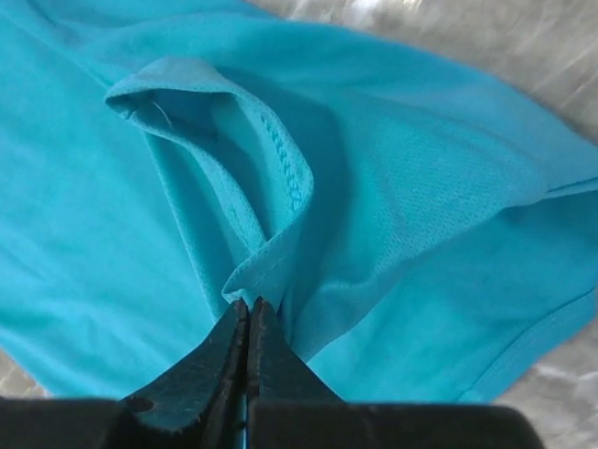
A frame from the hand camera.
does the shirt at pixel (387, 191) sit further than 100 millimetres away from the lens yep
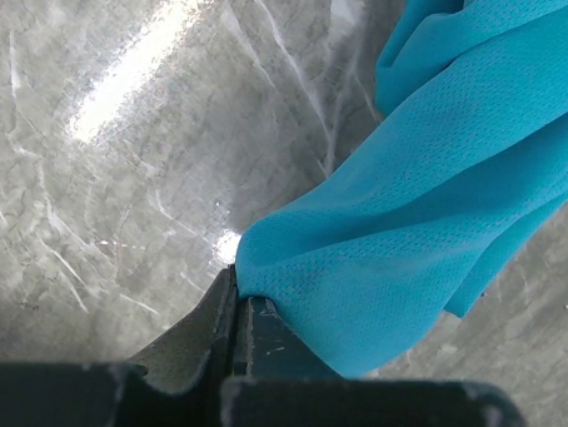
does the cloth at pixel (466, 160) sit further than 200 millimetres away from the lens nope
